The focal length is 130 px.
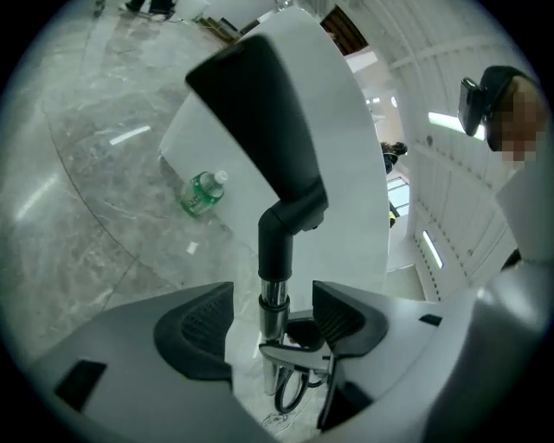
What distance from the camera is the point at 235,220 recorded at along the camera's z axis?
49.8 cm

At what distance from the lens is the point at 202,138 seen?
0.306 meters

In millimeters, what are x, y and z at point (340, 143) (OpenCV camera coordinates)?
(143, -172, 253)

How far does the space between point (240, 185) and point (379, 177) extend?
0.389m

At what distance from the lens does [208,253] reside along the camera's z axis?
1.405ft

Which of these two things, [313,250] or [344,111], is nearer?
[344,111]

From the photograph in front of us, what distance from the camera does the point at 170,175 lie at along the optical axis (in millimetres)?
369

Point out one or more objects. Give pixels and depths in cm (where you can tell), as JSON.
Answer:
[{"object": "nozzle", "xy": [260, 112]}, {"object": "tube", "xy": [273, 303]}, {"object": "green bottle", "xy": [204, 191], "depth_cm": 32.5}]

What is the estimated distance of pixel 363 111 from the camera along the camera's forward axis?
0.195 metres

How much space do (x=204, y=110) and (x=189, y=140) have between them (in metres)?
0.106

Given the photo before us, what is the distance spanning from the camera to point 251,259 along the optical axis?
0.603 metres

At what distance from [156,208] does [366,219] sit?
0.646 meters

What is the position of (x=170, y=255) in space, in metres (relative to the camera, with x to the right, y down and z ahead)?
(-0.313, 0.106, 0.315)

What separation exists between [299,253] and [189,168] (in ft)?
1.724

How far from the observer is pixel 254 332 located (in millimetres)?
468

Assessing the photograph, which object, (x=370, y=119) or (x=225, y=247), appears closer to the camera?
(x=370, y=119)

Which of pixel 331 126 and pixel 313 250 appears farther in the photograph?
pixel 313 250

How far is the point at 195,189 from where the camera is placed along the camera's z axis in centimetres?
32.0
